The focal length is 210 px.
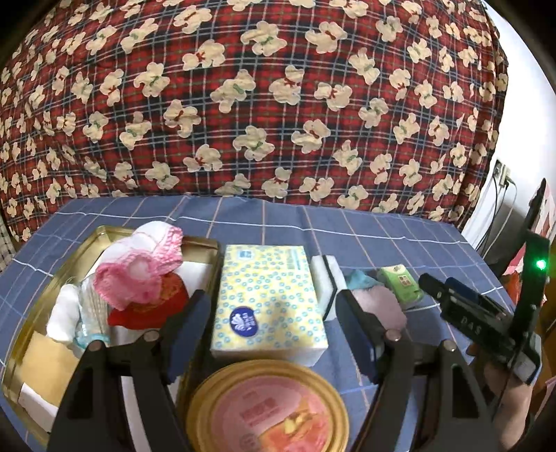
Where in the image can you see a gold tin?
(39, 313)

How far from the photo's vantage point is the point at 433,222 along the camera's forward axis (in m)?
0.51

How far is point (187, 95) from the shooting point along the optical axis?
0.944 ft

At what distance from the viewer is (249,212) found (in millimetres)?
398

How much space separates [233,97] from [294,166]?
181mm

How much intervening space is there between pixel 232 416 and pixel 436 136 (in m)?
0.62

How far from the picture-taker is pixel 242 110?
0.32 m

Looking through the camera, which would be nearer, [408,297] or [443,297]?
[443,297]

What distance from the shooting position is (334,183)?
44.7 cm

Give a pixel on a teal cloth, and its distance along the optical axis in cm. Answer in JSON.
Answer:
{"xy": [359, 280], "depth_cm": 23.4}

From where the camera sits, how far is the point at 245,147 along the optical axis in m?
0.37

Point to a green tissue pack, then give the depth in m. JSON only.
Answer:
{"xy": [399, 285], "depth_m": 0.247}

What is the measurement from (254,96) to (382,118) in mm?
264

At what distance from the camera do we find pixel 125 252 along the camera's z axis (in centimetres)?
12.9

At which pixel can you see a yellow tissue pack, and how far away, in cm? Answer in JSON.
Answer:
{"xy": [269, 296], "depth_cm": 18.2}

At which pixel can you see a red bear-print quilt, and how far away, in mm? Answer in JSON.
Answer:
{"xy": [278, 104], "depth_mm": 324}

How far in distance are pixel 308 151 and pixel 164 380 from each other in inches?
16.35

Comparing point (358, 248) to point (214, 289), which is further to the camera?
point (358, 248)

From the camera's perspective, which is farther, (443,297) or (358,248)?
(358,248)

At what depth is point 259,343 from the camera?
5.72 inches

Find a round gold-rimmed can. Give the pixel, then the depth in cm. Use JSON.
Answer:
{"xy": [267, 407], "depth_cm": 10.5}

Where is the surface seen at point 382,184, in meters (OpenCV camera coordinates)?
(0.266, -0.129, 0.451)

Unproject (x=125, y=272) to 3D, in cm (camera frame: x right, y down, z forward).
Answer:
(-10.4, 2.4, 12.3)
